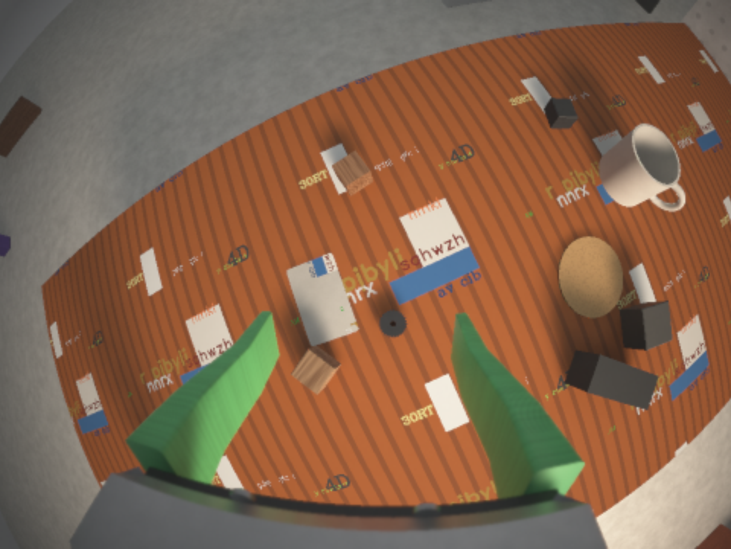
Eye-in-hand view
* **camera-to-gear at <396, 327> distance:** 0.319 m
* **camera range to the cube at <316, 369>:** 0.303 m
* **distance from camera to the coaster at <590, 276>:** 0.309 m
* **measured depth of pixel <716, 203>:** 0.294 m
